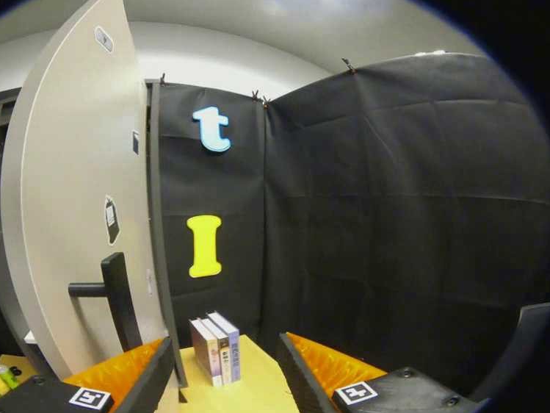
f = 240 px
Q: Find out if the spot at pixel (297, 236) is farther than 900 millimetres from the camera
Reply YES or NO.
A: YES.
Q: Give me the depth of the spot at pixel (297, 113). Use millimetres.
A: Looks like 1231 millimetres.
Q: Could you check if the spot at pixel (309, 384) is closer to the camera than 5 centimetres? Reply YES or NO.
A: NO.
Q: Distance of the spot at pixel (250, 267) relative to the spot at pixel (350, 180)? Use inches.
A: Close to 30.8 inches.
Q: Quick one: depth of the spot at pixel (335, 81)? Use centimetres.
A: It's roughly 99.6 centimetres from the lens.
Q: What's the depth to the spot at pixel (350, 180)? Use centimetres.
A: Looks like 98.8 centimetres.
